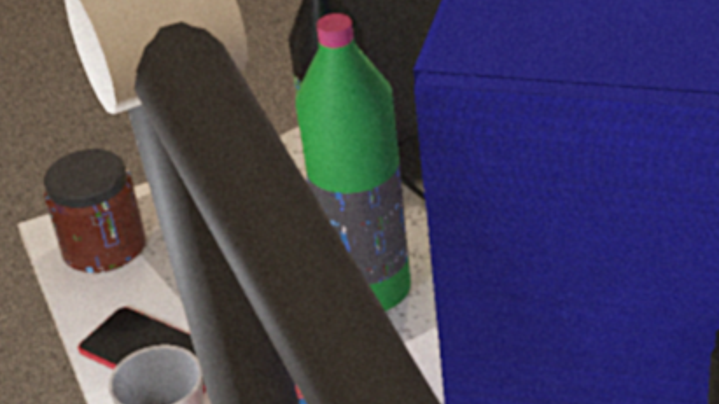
Give me the range from the camera to the cup @ [158, 387]. No need to be exact. Tell me briefly.
Answer:
Close to 1.38 meters.
What's the spatial distance between the cup @ [158, 387] and the spot at pixel [109, 261]? No need to be exact. Tell me briefly.
Answer:
Straight line: 0.23 meters.
Guess how far the spot at pixel [446, 60] is from the lens. No need to be exact. Tell me briefly.
Answer:
Estimated at 0.94 meters.
Does the spot at pixel [656, 219] appear closer to the camera than the spot at pixel [109, 261] in this picture?
Answer:
yes
In this picture, how far from the camera is the spot at pixel [147, 250]? No need to be exact. Tell me briefly.
Answer:
1.61 meters or so.
Guess how far the spot at pixel [259, 153] is from the lens. No need to be exact. Tell me briefly.
Answer:
Around 0.83 meters.
Tell me the distance between the camera and the spot at pixel [172, 104]. No need to be exact. Tell me briefly.
Answer:
0.86 meters or so.
